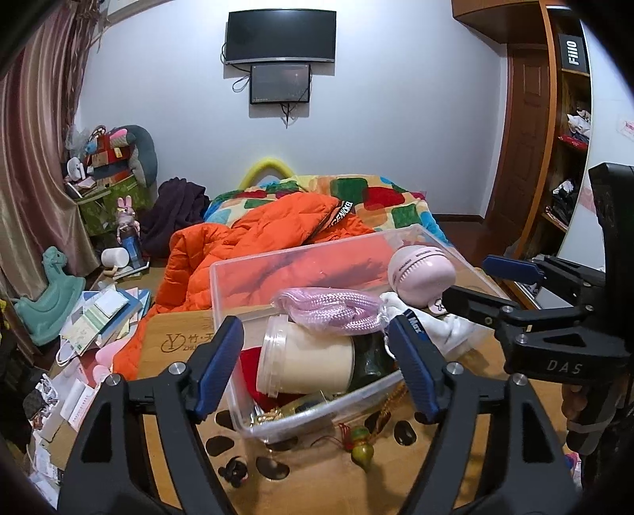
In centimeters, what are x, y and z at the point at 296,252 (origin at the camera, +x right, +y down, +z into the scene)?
(-2.0, -0.4, 24.4)

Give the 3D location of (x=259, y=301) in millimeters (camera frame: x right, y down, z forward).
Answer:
(-65, 51, 264)

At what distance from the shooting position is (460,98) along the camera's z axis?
59.12 inches

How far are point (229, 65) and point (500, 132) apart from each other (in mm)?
2430

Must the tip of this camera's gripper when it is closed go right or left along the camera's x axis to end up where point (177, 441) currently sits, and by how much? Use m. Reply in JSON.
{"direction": "left", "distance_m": 0.037}

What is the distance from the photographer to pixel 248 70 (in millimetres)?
1240

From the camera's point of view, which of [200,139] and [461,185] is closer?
[200,139]

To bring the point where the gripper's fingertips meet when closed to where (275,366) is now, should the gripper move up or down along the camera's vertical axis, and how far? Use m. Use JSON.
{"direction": "down", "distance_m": 0.040}

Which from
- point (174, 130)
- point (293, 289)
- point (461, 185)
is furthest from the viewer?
point (461, 185)

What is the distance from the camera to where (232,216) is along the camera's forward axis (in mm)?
779

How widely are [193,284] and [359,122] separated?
5.531 feet

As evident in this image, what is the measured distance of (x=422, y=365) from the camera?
0.251 ft

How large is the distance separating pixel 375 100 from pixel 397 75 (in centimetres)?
30.0

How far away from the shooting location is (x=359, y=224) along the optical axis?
18.78 inches

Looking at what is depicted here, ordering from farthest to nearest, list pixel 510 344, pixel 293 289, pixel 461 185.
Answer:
1. pixel 461 185
2. pixel 293 289
3. pixel 510 344

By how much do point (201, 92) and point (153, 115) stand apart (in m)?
0.399

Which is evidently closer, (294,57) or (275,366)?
(275,366)

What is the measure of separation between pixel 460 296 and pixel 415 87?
6.523 feet

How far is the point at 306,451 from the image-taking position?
14.9 cm

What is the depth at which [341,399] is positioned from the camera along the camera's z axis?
0.406 feet

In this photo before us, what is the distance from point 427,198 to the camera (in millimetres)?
2038

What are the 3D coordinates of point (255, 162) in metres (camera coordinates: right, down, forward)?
(-0.444, -0.673, 1.620)

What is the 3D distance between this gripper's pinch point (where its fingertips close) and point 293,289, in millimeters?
57

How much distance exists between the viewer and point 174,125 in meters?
1.326

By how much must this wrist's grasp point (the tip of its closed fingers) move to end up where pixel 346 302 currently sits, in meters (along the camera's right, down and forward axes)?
(0.022, -0.001, 0.045)

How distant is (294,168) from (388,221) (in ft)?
3.726
